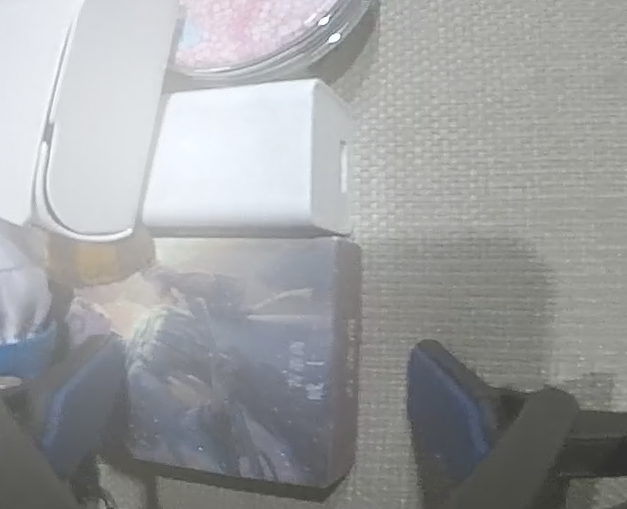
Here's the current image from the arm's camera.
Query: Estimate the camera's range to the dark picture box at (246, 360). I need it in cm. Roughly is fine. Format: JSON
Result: {"answer_cm": 14}
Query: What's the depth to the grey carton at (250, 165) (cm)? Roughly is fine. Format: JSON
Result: {"answer_cm": 14}
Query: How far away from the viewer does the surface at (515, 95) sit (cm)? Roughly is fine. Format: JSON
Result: {"answer_cm": 16}
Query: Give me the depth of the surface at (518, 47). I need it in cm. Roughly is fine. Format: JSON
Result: {"answer_cm": 16}
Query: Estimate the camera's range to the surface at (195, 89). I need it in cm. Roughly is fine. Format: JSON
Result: {"answer_cm": 15}
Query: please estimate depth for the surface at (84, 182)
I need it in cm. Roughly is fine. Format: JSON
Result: {"answer_cm": 13}
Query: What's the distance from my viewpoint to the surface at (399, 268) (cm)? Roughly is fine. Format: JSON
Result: {"answer_cm": 16}
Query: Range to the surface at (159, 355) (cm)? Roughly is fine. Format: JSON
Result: {"answer_cm": 15}
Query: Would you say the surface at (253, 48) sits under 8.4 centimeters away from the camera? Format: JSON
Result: {"answer": false}
